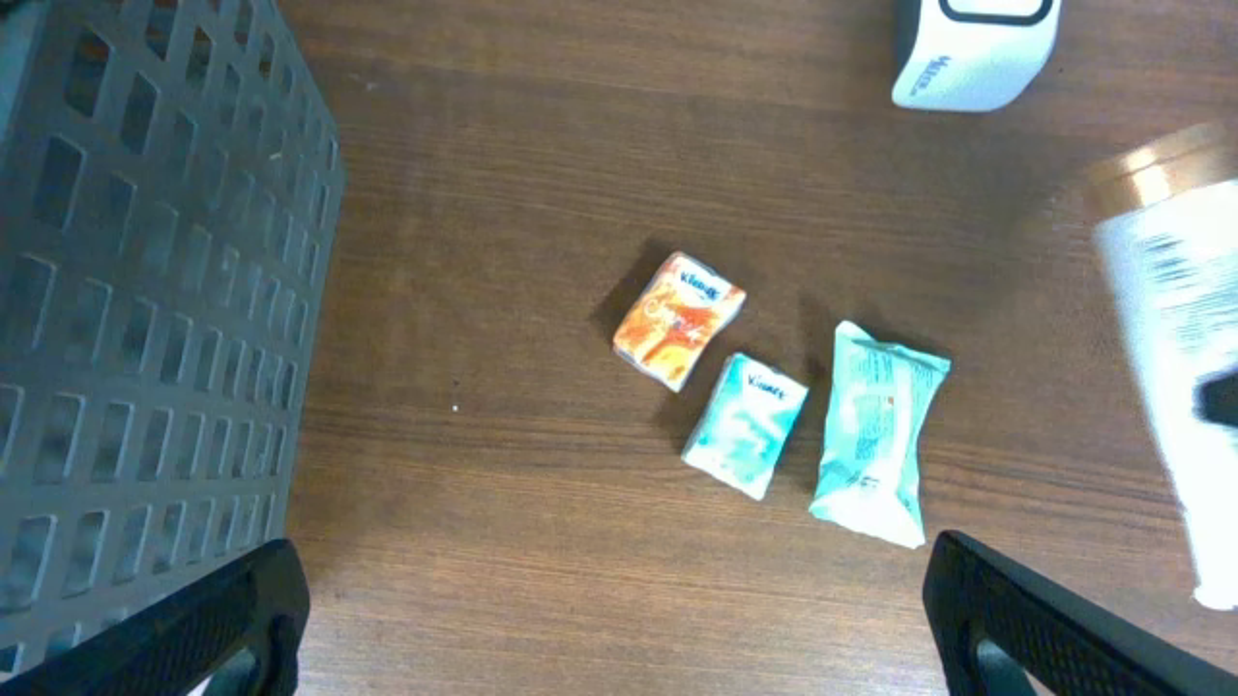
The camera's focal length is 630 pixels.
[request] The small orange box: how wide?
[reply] 5.0 cm
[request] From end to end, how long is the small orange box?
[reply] 7.8 cm
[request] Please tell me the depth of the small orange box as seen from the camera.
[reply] 39.5 cm
